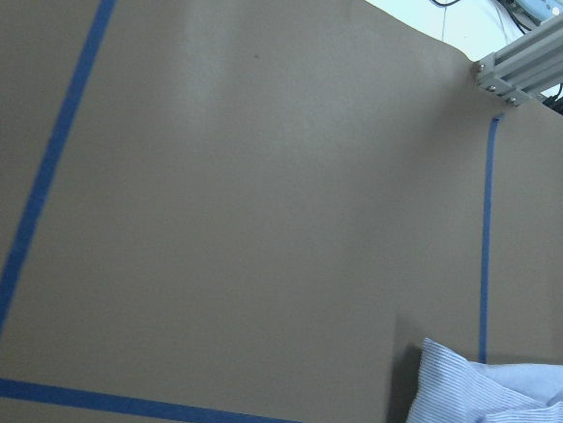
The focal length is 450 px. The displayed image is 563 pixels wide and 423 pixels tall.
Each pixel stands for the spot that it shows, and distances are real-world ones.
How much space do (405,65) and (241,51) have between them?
0.595 feet

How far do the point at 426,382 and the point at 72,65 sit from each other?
360 millimetres

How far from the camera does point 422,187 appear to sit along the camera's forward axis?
435 mm

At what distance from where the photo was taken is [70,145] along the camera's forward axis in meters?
0.306

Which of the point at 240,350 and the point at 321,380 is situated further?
the point at 321,380

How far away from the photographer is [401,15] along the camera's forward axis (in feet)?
2.059

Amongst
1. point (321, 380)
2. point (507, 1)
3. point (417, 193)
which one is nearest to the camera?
point (321, 380)

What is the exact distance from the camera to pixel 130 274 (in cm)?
30.5

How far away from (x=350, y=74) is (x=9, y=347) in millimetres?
349

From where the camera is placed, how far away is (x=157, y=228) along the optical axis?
1.049ft

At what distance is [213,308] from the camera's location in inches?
12.78

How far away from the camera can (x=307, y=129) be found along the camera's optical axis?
39.3cm

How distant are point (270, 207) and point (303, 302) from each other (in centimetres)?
8.0

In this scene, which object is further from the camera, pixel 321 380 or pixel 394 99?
pixel 394 99

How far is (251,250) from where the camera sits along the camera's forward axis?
34.7 cm

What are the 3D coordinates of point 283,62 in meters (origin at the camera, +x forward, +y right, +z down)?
(0.396, 0.002, -0.131)

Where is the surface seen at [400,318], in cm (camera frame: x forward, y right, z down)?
(39.3, 10.5, 9.4)

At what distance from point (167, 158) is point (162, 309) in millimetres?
109

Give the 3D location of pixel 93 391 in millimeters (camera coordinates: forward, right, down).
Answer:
(282, -117, 112)

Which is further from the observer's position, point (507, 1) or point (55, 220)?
point (507, 1)

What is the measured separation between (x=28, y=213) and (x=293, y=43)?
10.16 inches

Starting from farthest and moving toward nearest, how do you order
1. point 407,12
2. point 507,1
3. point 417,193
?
point 507,1, point 407,12, point 417,193

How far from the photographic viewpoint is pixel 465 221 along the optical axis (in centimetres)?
45.1
